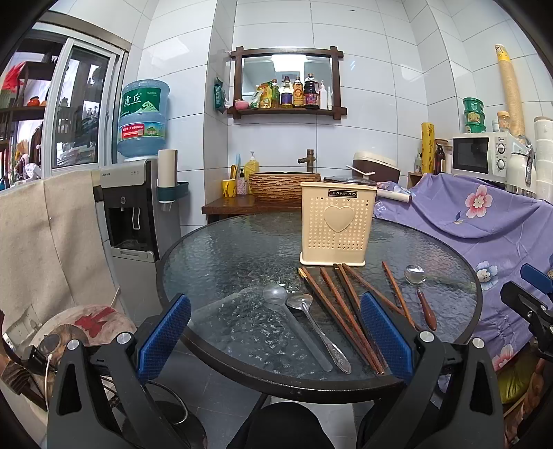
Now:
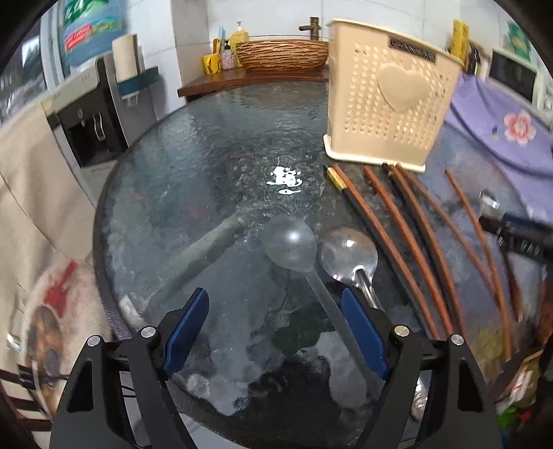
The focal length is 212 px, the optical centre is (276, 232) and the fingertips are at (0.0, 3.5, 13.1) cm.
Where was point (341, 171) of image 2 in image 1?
[305, 269]
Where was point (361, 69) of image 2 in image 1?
[314, 212]
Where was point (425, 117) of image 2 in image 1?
[356, 231]
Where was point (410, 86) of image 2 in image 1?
[342, 216]
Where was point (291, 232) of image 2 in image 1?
[273, 290]
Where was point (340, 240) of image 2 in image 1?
[299, 298]
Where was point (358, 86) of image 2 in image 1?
[313, 221]
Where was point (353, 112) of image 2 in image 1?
[312, 236]
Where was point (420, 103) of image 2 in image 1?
[351, 224]
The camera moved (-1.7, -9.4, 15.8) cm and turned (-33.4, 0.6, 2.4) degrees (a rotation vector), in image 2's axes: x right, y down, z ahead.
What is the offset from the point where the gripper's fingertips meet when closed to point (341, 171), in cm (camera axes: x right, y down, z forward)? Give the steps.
Match in image 1: (305, 269)
Lens distortion: too large to triangulate
Estimated depth ≈ 19.6 cm
Right of the camera ≈ 6.5 cm
Down from the camera ≈ -5.9 cm
Offset = (right, down, depth) - fingertips = (6.5, -5.9, 19.6) - (0.0, 3.5, 13.1) = (6.5, -9.4, 6.5) cm
If I closed now, would that point be between the fingertips? no
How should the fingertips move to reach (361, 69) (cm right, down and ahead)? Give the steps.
Match in image 1: (314, 212)
Lens distortion: too large to triangulate
Estimated depth ≈ 13.7 cm
Right of the camera ≈ 7.6 cm
Down from the camera ≈ -14.6 cm
Offset = (right, down, depth) - fingertips = (7.6, -14.6, 13.7) - (0.0, 3.5, 13.1) = (7.6, -18.1, 0.6) cm
If I closed now, would that point be between the fingertips? no
